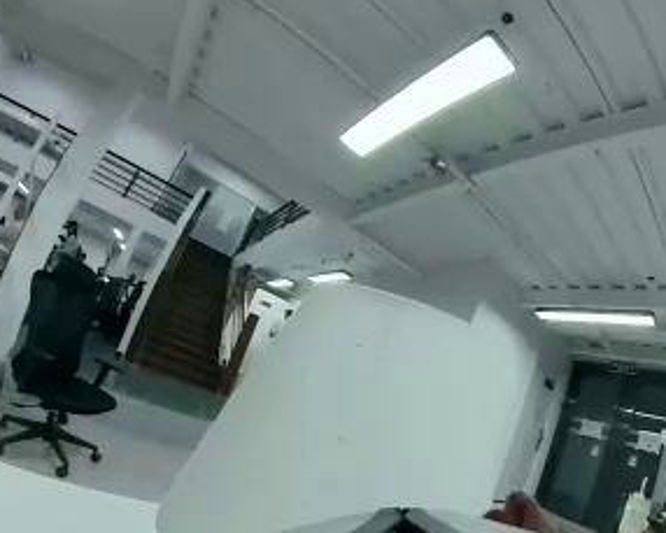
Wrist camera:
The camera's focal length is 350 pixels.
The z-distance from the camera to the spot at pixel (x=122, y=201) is 6.32 m.
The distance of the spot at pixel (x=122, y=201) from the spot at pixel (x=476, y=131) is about 6.32 m.
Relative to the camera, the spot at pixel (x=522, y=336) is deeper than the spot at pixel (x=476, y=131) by 1.46 m.
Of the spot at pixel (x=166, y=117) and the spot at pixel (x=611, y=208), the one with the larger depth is the spot at pixel (x=166, y=117).
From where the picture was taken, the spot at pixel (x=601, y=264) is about 2.69 m away.
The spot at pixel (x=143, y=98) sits 3.07 m from the camera.
